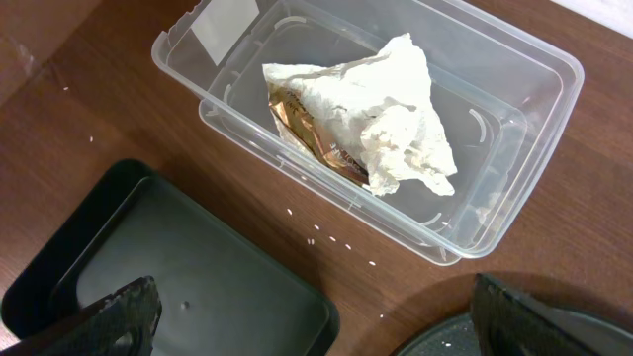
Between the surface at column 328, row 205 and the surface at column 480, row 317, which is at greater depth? The surface at column 328, row 205
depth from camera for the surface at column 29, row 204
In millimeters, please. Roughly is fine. Around 357 millimeters
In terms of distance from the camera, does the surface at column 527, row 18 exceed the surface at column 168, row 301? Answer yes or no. Yes
